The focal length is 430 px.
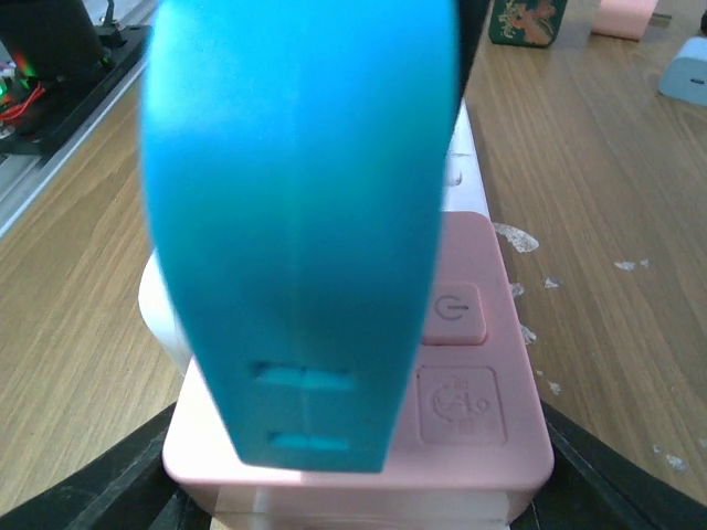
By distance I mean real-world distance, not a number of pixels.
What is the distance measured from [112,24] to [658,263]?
1.540 ft

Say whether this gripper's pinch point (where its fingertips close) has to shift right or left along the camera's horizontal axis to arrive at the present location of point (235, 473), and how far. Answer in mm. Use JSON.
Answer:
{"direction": "left", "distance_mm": 18}

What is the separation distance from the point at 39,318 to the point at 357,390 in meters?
0.207

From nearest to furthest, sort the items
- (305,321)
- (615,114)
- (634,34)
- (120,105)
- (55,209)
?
(305,321)
(55,209)
(615,114)
(120,105)
(634,34)

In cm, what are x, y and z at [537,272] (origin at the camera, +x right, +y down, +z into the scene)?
(8.6, 0.3, 20.3)

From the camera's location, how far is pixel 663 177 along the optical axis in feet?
0.814

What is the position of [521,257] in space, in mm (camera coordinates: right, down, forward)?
(81, -4, 210)

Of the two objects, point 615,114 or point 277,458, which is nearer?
point 277,458

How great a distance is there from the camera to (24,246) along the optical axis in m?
0.224

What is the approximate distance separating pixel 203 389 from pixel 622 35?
456 millimetres

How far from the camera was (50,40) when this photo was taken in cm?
30.3

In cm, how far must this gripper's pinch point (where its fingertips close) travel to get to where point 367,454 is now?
4.1

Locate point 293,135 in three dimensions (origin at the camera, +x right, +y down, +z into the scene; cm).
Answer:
(-0.4, -0.9, 2.8)

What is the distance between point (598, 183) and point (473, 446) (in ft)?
0.762

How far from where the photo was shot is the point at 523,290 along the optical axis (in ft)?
0.645

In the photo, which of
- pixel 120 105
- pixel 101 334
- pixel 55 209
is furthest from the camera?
pixel 120 105

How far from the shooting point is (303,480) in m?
0.061

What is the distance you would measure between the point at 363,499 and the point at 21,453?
0.507ft

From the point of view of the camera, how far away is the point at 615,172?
252 mm

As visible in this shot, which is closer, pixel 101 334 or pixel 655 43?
pixel 101 334

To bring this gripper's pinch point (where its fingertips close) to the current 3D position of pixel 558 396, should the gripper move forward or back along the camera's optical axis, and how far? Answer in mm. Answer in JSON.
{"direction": "forward", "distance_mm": 67}

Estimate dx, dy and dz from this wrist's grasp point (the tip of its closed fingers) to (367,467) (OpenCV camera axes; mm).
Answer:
(1, -5, -36)

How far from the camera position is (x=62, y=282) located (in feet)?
0.680

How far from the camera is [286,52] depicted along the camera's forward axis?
1.08 inches

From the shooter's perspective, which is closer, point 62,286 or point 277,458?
point 277,458

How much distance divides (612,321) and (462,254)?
13.5 centimetres

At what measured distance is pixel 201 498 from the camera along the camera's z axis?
0.224 ft
